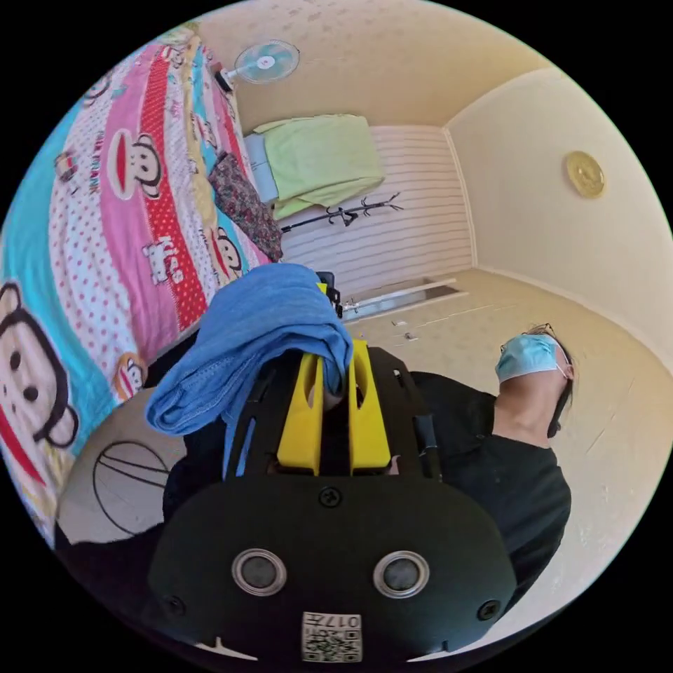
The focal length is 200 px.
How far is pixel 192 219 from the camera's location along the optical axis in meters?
0.339

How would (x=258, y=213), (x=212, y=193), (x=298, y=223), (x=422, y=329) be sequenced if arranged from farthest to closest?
(x=298, y=223), (x=422, y=329), (x=258, y=213), (x=212, y=193)

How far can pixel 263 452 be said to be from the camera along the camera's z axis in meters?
0.062

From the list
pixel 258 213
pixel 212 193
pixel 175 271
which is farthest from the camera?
pixel 258 213

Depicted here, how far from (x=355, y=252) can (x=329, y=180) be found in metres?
0.814

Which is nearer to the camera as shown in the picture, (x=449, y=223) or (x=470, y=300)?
(x=470, y=300)

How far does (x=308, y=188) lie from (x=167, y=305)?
5.758 ft

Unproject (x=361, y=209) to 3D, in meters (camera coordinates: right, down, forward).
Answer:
(0.214, -1.367, 1.743)

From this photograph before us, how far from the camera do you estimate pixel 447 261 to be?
216.3 cm

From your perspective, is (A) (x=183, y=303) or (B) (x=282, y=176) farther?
(B) (x=282, y=176)

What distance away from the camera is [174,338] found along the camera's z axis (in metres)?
0.284

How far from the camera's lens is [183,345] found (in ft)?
1.213

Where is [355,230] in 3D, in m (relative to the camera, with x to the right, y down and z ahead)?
(0.164, -1.213, 1.906)

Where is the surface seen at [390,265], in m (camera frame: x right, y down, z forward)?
(0.582, -0.908, 2.136)

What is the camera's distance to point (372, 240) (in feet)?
6.488

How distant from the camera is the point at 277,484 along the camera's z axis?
0.048 meters

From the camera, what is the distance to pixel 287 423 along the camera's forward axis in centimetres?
7.3

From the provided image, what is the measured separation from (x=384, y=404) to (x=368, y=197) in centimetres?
227.2

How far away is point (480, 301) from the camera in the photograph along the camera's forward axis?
1.396 m

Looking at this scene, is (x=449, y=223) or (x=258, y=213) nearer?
(x=258, y=213)

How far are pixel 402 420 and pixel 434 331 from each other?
1306 millimetres

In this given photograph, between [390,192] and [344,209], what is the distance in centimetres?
54.5

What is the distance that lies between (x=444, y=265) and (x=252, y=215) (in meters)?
2.309
